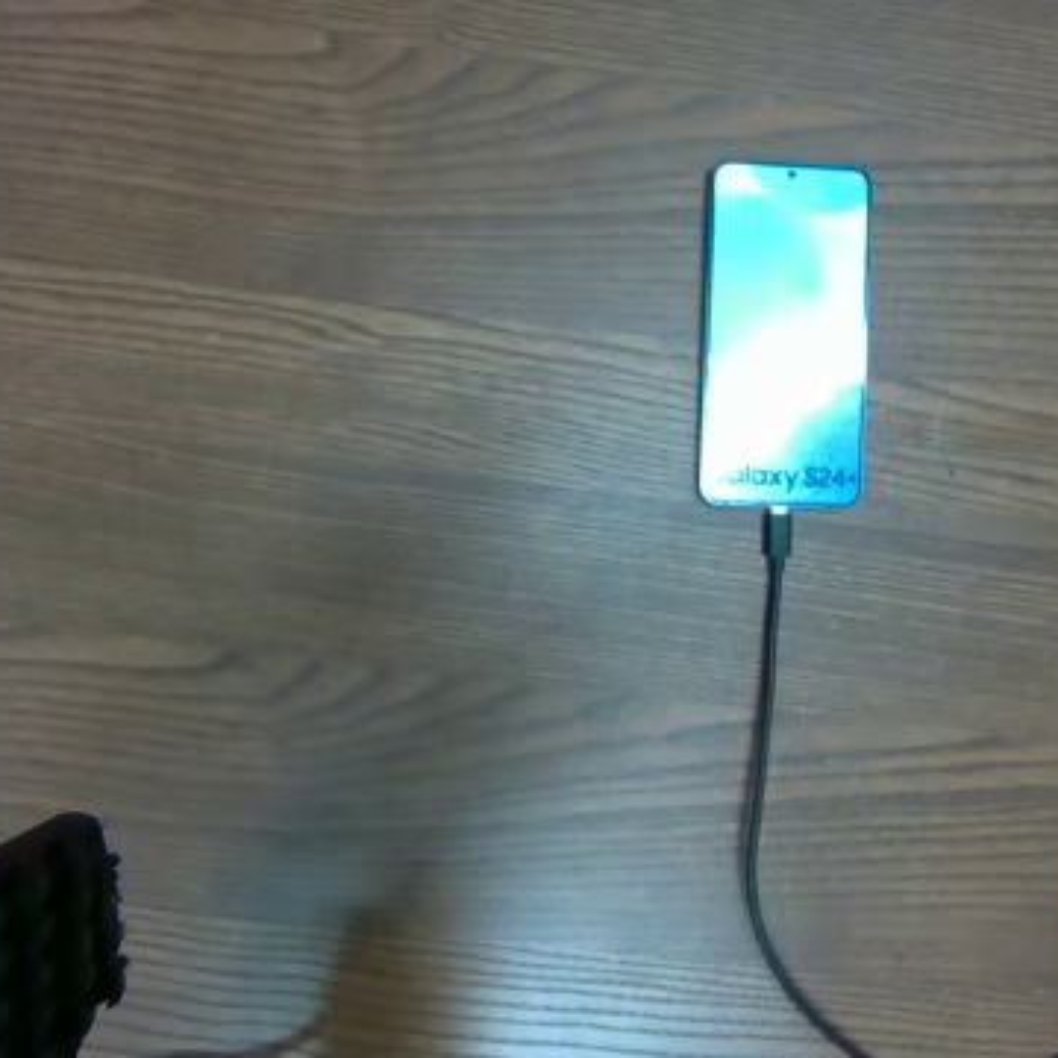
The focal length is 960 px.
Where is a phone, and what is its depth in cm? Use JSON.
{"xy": [786, 245], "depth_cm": 43.8}
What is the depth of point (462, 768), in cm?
43.7
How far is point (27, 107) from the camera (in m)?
0.424
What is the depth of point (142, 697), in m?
0.428
